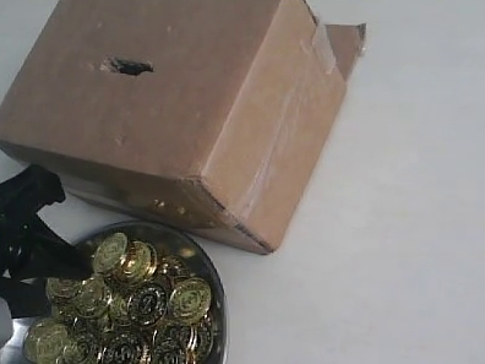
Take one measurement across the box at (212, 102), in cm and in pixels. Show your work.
Real size ~ 21.7 cm
Opposite edges: (44, 29), (321, 150)
Apparent size = sqrt((321 - 44)**2 + (150 - 29)**2) = 302 px
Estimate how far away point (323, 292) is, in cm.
39.1
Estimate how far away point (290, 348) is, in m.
0.385
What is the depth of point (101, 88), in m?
0.389
